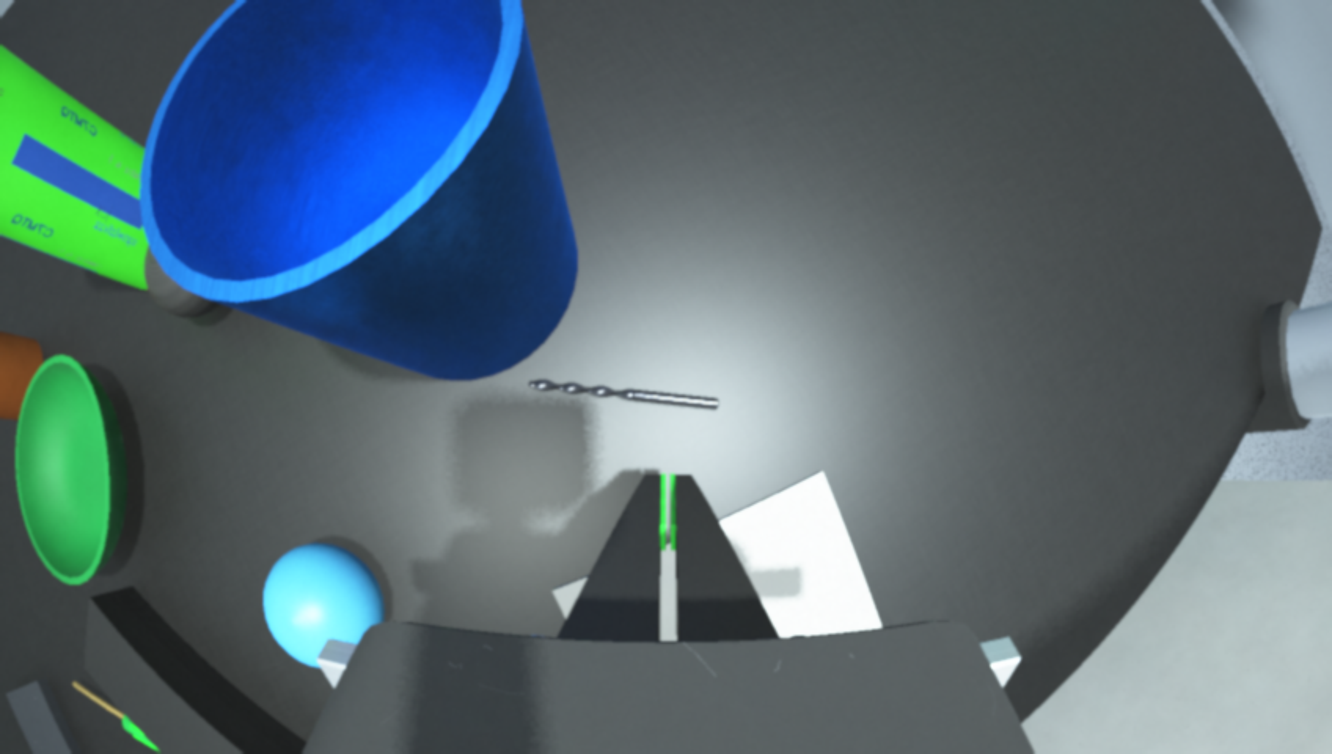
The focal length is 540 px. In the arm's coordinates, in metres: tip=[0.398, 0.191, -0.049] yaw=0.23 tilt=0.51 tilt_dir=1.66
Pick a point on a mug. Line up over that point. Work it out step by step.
Mug: at (340, 151)
Where the gripper would land: (659, 475)
Offset right in the picture ≈ -0.091 m
Offset up in the picture ≈ 0.088 m
Picture right, in the arm's axes = (cos(yaw), sin(yaw)) = (cos(0.23), sin(0.23)) = (0.974, 0.228)
Picture up, in the arm's axes = (-sin(yaw), cos(yaw)) = (-0.228, 0.974)
Move = offset right × picture right + offset up × picture up = -0.091 × (0.974, 0.228) + 0.088 × (-0.228, 0.974) = (-0.109, 0.065) m
Goal = tip + move = (0.398, 0.191) + (-0.109, 0.065) = (0.289, 0.256) m
Distance to move = √((-0.109)² + 0.065²) = 0.127 m
Lined up before moving (within 0.02 m)? 0.127 ≥ 0.02, so no
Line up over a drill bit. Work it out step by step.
Drill bit: at (630, 395)
Where the gripper would land: (659, 475)
Offset right in the picture ≈ -0.009 m
Offset up in the picture ≈ 0.025 m
Picture right, in the arm's axes = (cos(yaw), sin(yaw)) = (cos(0.23), sin(0.23)) = (0.974, 0.228)
Picture up, in the arm's axes = (-sin(yaw), cos(yaw)) = (-0.228, 0.974)
Move = offset right × picture right + offset up × picture up = -0.009 × (0.974, 0.228) + 0.025 × (-0.228, 0.974) = (-0.014, 0.022) m
Goal = tip + move = (0.398, 0.191) + (-0.014, 0.022) = (0.384, 0.213) m
Distance to move = √((-0.014)² + 0.022²) = 0.026 m
Lined up before moving (within 0.02 m)? 0.026 ≥ 0.02, so no
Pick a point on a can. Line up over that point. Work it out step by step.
Can: at (106, 184)
Where the gripper would land: (659, 475)
Offset right in the picture ≈ -0.193 m
Offset up in the picture ≈ 0.089 m
Picture right, in the arm's axes = (cos(yaw), sin(yaw)) = (cos(0.23), sin(0.23)) = (0.974, 0.228)
Picture up, in the arm's axes = (-sin(yaw), cos(yaw)) = (-0.228, 0.974)
Move = offset right × picture right + offset up × picture up = -0.193 × (0.974, 0.228) + 0.089 × (-0.228, 0.974) = (-0.208, 0.043) m
Goal = tip + move = (0.398, 0.191) + (-0.208, 0.043) = (0.190, 0.234) m
Distance to move = √((-0.208)² + 0.043²) = 0.212 m
Lined up before moving (within 0.02 m)? 0.212 ≥ 0.02, so no
